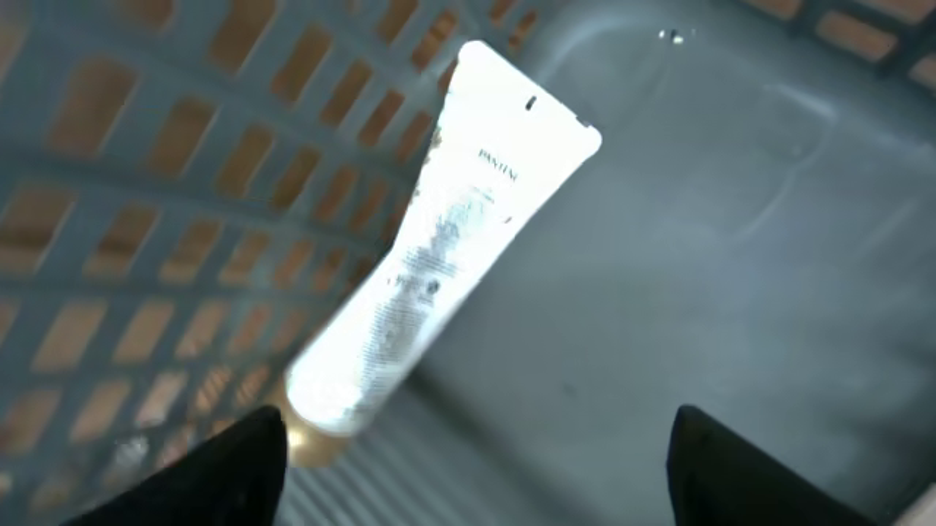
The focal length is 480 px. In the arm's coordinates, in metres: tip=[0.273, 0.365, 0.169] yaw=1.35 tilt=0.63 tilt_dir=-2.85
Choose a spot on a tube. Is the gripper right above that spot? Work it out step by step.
Tube: at (512, 145)
Going straight down, the gripper lands at: (568, 357)
Offset right in the picture ≈ -0.017 m
Offset up in the picture ≈ 0.095 m
Picture right, in the arm's axes = (cos(yaw), sin(yaw)) = (cos(1.35), sin(1.35)) = (0.219, 0.976)
Picture up, in the arm's axes = (-sin(yaw), cos(yaw)) = (-0.976, 0.219)
Move = offset right × picture right + offset up × picture up = -0.017 × (0.219, 0.976) + 0.095 × (-0.976, 0.219) = (-0.096, 0.004) m
New position = tip + move = (0.273, 0.365) + (-0.096, 0.004) = (0.177, 0.369) m
Length of the move = √((-0.096)² + 0.004²) = 0.096 m
Lined up (within 0.02 m)? 0.096 ≥ 0.02, so no
